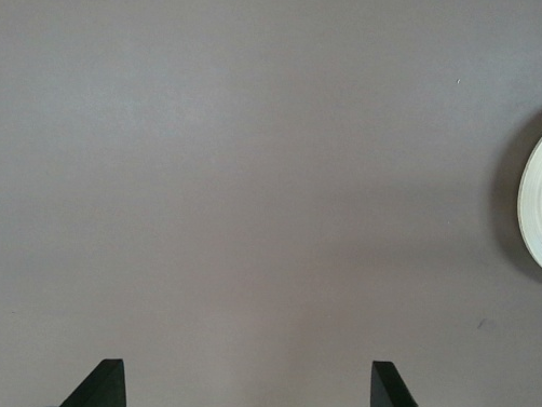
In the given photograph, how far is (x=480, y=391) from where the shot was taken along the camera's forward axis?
26.67 inches

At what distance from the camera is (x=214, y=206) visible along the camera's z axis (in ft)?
2.110

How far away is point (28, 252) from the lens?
66.6 cm

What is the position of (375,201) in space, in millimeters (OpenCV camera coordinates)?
(158, -3, 634)

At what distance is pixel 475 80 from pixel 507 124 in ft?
0.266

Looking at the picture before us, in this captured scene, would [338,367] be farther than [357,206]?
Yes

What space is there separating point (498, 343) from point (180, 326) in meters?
0.520

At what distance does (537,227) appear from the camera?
0.602 m

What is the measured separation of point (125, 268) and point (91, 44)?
33.6 cm

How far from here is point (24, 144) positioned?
63.9 centimetres

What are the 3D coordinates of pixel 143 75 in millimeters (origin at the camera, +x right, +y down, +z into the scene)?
(-185, -185, 617)

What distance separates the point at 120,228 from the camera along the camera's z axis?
0.654 metres

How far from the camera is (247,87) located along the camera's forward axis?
0.615m

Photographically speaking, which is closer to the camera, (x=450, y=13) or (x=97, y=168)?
(x=450, y=13)

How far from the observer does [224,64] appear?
0.610m

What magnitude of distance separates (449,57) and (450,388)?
524 mm

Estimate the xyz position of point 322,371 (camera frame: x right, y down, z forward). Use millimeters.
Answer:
(86, 281, 681)

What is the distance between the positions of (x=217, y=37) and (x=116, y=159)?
233mm

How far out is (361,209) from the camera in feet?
2.089

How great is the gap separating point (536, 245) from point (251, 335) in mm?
454

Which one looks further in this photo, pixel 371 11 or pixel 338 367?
pixel 338 367
